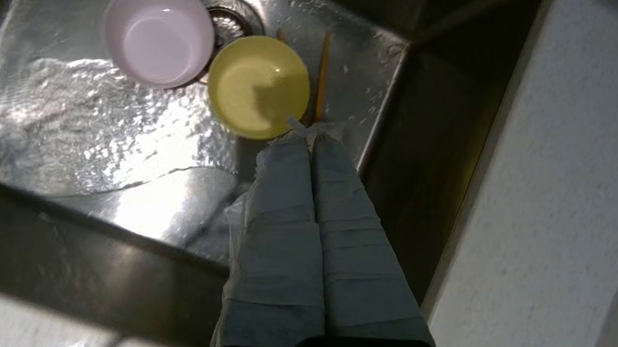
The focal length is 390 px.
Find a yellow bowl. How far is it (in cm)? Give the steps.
Pixel: (257, 77)
Opposite edges: (223, 122), (292, 50)
Size in pixels = √((292 − 223)² + (122 − 50)²) = 100 px
True size ≈ 12.0 cm
Distance = focal length × true size ÷ size in pixels = 390 × 12.0 ÷ 100 = 46.8 cm
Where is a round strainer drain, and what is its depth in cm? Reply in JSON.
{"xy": [233, 14], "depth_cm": 49.5}
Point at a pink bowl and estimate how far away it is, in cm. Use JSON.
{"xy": [159, 37], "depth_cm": 47.6}
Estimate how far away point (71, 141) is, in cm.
47.1
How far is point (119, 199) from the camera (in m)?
0.479
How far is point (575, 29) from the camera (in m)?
0.332
